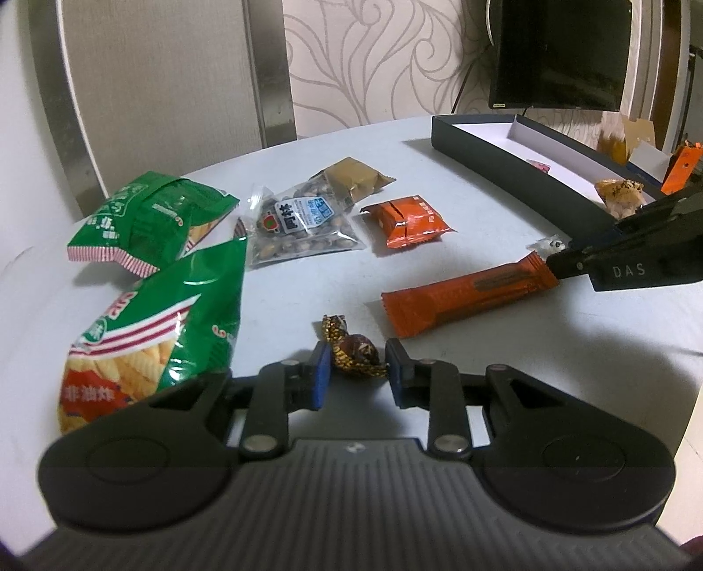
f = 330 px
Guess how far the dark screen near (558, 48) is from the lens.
605 mm
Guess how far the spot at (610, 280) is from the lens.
133 mm
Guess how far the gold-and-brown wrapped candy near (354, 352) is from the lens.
156 mm
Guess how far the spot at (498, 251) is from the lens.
239 mm
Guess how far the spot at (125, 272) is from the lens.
239 mm
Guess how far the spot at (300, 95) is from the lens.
526 mm
